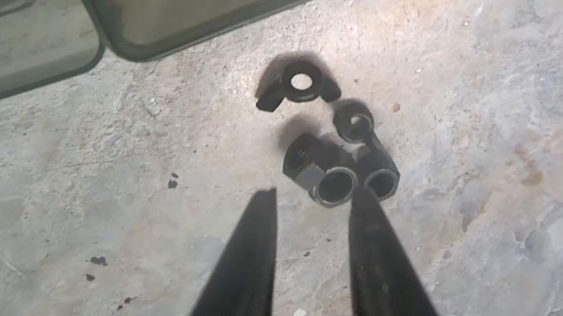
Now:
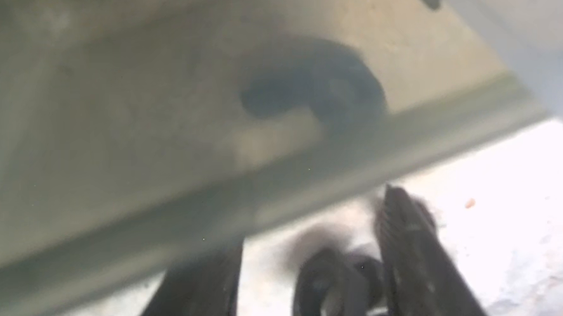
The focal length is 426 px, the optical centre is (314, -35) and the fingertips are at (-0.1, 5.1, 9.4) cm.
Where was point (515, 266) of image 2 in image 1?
[436, 161]
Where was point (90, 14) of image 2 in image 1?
out of view
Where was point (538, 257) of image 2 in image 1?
[452, 155]
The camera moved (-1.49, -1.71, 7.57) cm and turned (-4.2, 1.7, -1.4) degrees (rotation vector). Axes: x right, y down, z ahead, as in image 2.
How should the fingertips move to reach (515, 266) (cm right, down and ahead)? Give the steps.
Match in image 1: (436, 161)
Lens distortion: small
Without the rotation = (436, 161) rotated by (4.2, -1.7, 1.4) degrees = (415, 126)
Disparity in y = 126 - 266 = -140 px
Pixels from centre = 126 - (-35) = 161 px
Depth = (focal length * move down - pixels from centre * move ahead) / disparity = (426 * (-1.71) - 161 * 7.57) / (-140) = (-728.46 - 1218.77) / (-140) = -1947.23 / (-140) = 13.9 cm
Right of the camera: about 6.6 cm
Down from the camera: about 9.2 cm
Offset = (right, down, depth) - fingertips = (6.6, 9.2, 13.9) - (-0.1, 5.1, 9.4) = (6.7, 4.1, 4.5) cm
Between the fingers? no
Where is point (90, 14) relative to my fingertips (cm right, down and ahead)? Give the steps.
Match in image 1: out of view, so can't triangulate
Estimated depth: about 7.5 cm
Right of the camera = (x - centre x) * depth / focal length = (90 - 314) * 7.5 / 426 = -3.9 cm
Down from the camera = (y - centre y) * depth / focal length = (14 - (-35)) * 7.5 / 426 = 0.9 cm
Offset = (right, down, depth) - fingertips = (-3.9, 0.9, 7.5) - (-0.1, 5.1, 9.4) = (-3.8, -4.2, -1.9) cm
Between the fingers? no
